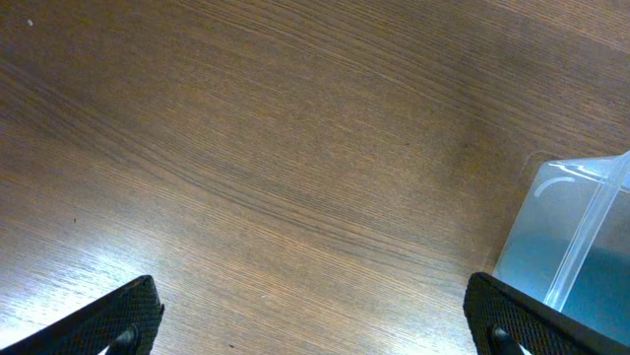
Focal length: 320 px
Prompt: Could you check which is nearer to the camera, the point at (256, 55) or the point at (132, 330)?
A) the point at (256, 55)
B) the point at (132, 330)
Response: B)

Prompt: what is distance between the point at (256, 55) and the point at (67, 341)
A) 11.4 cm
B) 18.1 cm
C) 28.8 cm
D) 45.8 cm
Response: C)

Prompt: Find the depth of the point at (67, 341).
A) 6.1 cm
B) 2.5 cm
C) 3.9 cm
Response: A)

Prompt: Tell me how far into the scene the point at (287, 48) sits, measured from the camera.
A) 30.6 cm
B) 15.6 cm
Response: A)

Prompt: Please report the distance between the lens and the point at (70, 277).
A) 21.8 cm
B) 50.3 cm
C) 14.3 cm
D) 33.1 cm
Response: D)

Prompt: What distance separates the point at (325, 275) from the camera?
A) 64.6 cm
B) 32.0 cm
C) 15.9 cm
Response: B)

